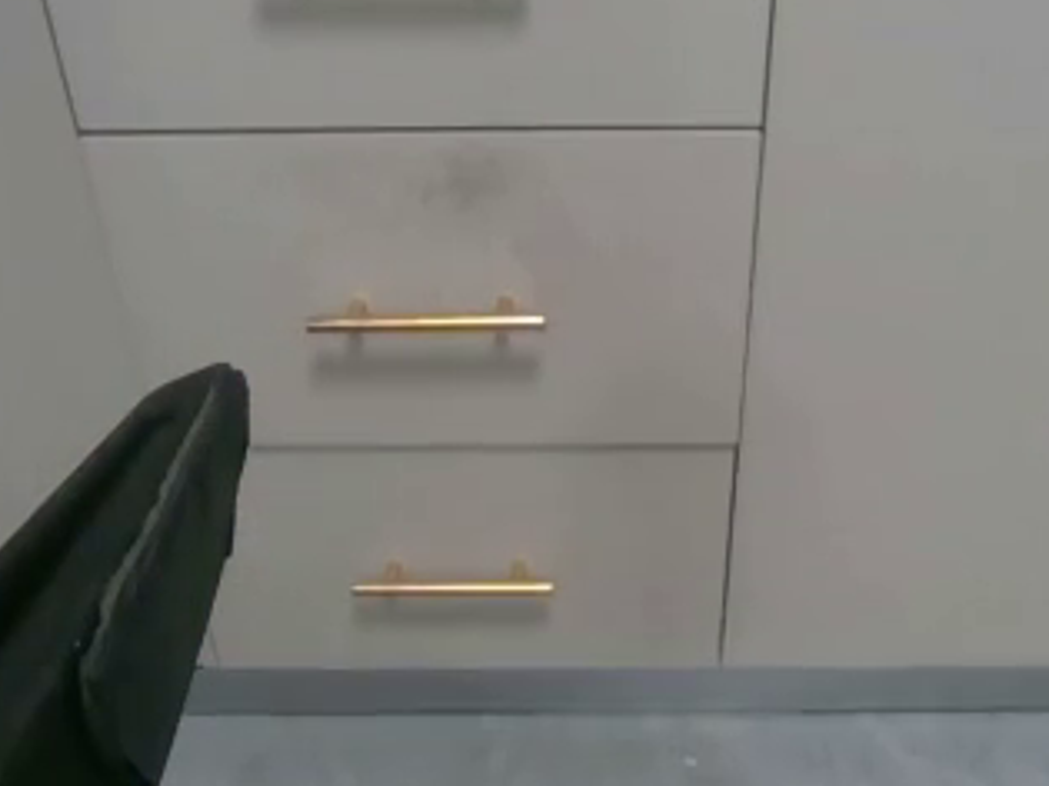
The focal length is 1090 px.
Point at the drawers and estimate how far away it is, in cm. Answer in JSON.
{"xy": [424, 231], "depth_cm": 67.0}
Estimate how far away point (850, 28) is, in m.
0.60
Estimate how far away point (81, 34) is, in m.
0.60
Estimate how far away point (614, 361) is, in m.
0.73
